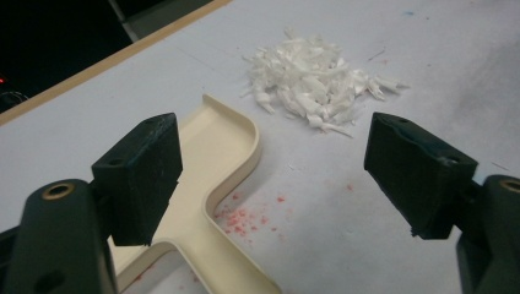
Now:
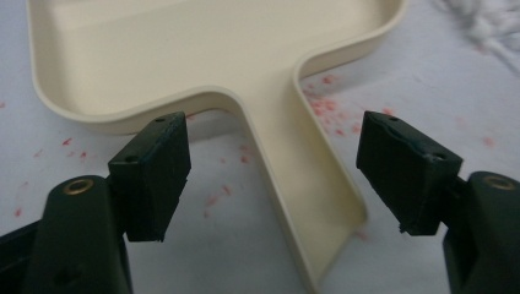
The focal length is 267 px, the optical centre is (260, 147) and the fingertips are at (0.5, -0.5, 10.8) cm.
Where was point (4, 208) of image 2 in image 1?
out of view
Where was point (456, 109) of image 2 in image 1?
[323, 176]
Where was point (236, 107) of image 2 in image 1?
[174, 247]
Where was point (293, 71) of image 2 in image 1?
[202, 208]
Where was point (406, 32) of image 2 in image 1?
[275, 141]
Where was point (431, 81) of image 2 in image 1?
[301, 165]
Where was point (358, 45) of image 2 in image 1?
[247, 163]
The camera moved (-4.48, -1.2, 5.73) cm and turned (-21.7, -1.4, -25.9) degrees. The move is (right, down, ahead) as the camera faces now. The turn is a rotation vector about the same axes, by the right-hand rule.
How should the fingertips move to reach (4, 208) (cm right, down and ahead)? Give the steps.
In image 1: out of view, so can't triangulate
Depth ≈ 11.4 cm
Right of the camera = (x − centre x) × depth ÷ focal length = (4 − 260) × 11.4 ÷ 267 = -10.9 cm
Down from the camera = (y − centre y) × depth ÷ focal length = (208 − 147) × 11.4 ÷ 267 = 2.6 cm
From the fingertips = (right, down, depth) − fingertips = (-10.9, 2.6, 11.4) − (0.5, -0.5, 10.8) = (-11.4, 3.1, 0.6) cm
Would closing now pinch that exact spot? no
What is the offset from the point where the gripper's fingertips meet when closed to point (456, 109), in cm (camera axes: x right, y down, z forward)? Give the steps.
In image 1: (323, 176)
Lens distortion: small
Without the rotation = (323, 176) rotated by (21.7, 1.4, 25.9) degrees = (334, 104)
Disparity in x = 334 − 456 = -122 px
Pixels from centre = 334 − 260 = 74 px
Depth = (focal length × move right − pixels from centre × move ahead) ÷ disparity = (267 × (-4.48) − 74 × 5.73) ÷ (-122) = (-1196.16 − 424.02) ÷ (-122) = -1620.18 ÷ (-122) = 13.3 cm
Right of the camera = (x − centre x) × depth ÷ focal length = (456 − 260) × 13.3 ÷ 267 = 9.8 cm
Down from the camera = (y − centre y) × depth ÷ focal length = (109 − 147) × 13.3 ÷ 267 = -1.9 cm
From the fingertips = (right, down, depth) − fingertips = (9.8, -1.9, 13.3) − (0.5, -0.5, 10.8) = (9.3, -1.4, 2.5) cm
Would closing now pinch that exact spot? no
